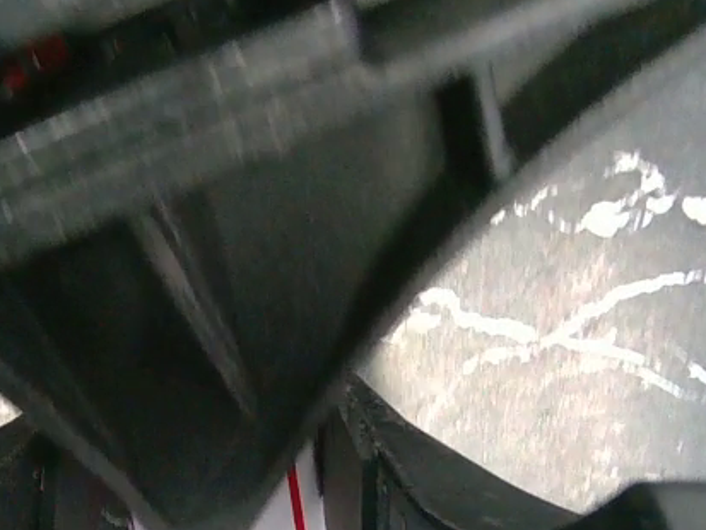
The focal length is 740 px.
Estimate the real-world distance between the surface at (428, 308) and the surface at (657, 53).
8.2 centimeters.
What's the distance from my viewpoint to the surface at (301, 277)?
9.3 centimeters.
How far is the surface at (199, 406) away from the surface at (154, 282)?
2.1 centimeters.
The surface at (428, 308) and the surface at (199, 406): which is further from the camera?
The surface at (428, 308).
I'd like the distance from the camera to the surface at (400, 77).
7.1 centimeters.
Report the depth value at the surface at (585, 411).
16.3 centimeters.
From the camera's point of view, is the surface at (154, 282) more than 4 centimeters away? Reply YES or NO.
YES.
